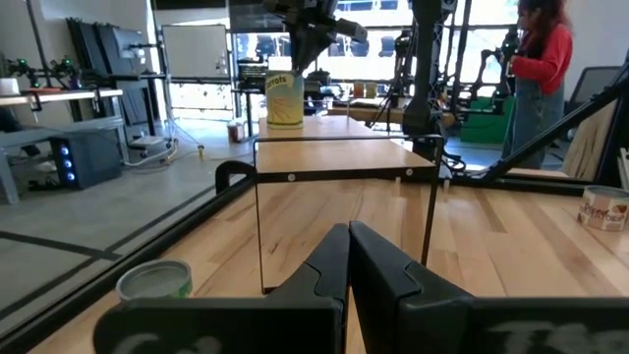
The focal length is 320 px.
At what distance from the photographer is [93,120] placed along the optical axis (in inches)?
123.20

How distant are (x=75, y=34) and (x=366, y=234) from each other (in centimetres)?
480.7

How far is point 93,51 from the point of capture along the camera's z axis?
365.2 cm

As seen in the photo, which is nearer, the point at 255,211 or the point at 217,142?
the point at 255,211

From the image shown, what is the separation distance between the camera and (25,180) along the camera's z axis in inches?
119.38

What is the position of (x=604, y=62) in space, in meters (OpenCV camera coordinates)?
(2.975, -1.222, 3.271)

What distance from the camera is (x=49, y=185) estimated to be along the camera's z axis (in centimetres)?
301.9

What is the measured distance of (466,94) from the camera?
2.530 meters

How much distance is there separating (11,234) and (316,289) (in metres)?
3.022

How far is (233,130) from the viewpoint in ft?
14.140

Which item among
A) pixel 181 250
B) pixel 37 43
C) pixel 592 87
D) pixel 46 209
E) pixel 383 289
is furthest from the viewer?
pixel 37 43

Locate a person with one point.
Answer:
(541, 68)

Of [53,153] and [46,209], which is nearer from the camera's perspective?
[46,209]

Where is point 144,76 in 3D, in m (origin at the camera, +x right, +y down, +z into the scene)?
(-2.006, -1.210, 3.674)

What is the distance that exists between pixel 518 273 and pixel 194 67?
4.528m

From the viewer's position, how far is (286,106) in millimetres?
537

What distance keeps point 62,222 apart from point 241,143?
7.729 feet

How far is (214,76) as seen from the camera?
13.644 feet
